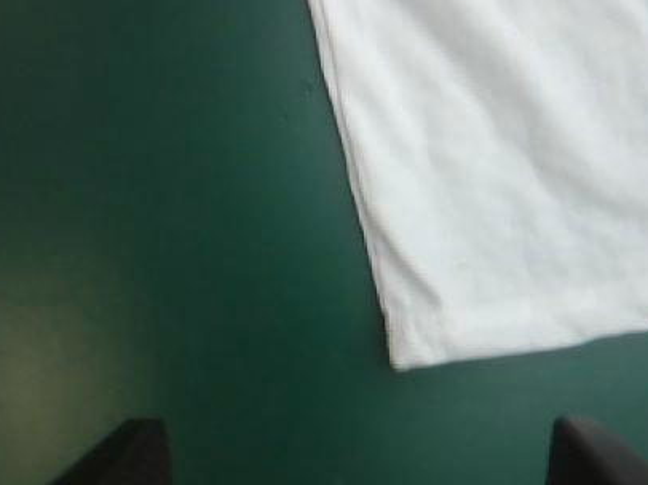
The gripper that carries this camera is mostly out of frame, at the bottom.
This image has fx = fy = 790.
**Question:** fingertips to the teal-green cover at pixel (47,163) under 150 millimeters?
(A) No
(B) Yes
**Answer:** (A)

**Question:** How far are the tips of the gripper jaws from the white T-shirt at pixel (588,133)?
(A) 383 millimeters
(B) 196 millimeters
**Answer:** (B)

